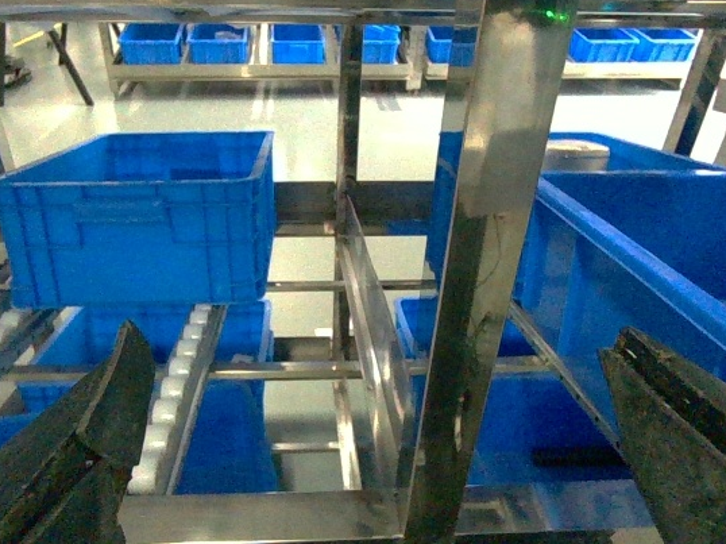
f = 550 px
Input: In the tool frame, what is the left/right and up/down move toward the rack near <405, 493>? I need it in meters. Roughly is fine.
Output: right 0.04 meters; down 0.27 meters
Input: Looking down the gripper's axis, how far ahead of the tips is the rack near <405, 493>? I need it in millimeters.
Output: around 152 millimeters
